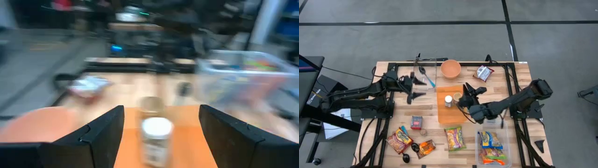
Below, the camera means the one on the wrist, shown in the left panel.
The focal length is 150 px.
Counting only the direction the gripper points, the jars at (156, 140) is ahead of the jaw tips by 127 mm.
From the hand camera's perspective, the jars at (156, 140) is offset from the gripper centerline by 132 mm down.
